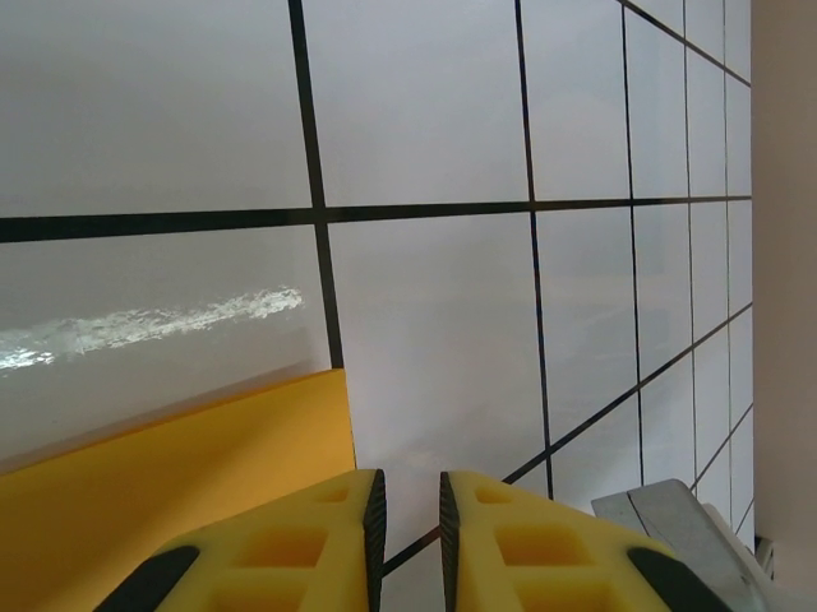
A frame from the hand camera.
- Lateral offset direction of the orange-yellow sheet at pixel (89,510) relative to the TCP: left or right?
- left
